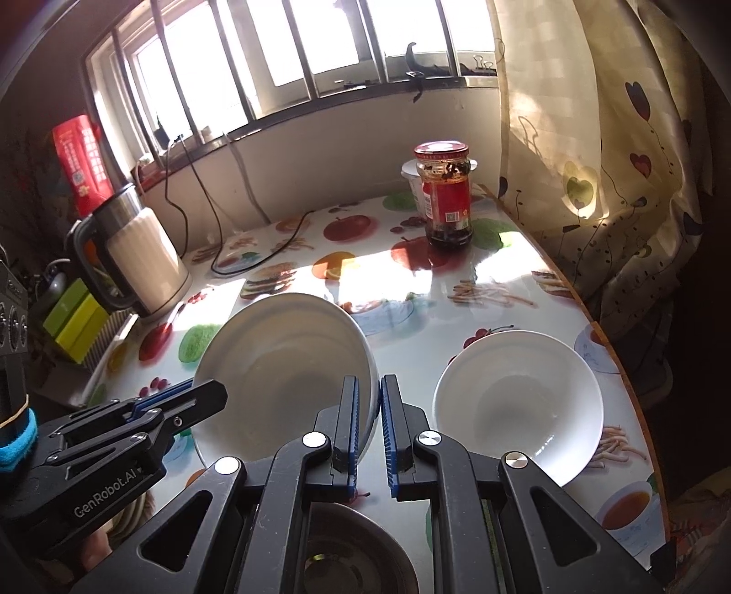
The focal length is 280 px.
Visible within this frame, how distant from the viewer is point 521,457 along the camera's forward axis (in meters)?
0.06

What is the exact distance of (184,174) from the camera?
0.50 meters

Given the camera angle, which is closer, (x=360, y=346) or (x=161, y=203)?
(x=360, y=346)

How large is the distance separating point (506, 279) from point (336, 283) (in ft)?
0.68

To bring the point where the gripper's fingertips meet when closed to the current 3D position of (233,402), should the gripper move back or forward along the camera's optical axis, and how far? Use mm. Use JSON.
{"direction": "forward", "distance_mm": 22}

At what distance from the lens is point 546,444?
0.15 meters

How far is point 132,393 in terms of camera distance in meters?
0.29

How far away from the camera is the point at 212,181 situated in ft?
1.72

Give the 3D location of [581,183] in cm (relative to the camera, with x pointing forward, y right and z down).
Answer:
(29.4, 32.3, -18.9)

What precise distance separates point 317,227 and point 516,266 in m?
0.34

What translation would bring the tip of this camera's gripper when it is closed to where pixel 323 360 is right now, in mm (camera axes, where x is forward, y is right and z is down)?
(28, -25, -8)

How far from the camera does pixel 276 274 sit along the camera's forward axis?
40.5cm

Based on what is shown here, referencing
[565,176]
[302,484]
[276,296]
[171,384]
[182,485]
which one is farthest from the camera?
[565,176]

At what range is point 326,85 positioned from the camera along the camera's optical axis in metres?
0.42

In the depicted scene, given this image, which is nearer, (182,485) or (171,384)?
(182,485)

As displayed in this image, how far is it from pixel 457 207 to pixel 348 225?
0.21 meters

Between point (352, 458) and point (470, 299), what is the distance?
0.24 metres

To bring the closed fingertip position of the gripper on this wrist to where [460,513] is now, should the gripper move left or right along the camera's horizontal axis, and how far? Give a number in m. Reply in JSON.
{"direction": "right", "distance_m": 0.020}

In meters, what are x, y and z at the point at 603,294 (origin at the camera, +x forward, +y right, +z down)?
(0.342, 0.397, -0.026)

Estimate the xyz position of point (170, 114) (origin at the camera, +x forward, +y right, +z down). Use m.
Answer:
(0.417, -0.460, -0.463)

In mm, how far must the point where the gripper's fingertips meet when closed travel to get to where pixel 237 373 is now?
85

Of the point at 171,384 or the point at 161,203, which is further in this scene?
the point at 161,203

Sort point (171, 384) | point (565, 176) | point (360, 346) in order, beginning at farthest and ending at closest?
point (565, 176) > point (171, 384) > point (360, 346)

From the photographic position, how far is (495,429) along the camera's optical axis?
0.560ft

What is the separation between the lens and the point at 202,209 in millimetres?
564

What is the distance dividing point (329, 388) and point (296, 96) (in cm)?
60.4

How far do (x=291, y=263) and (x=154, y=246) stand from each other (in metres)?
0.26
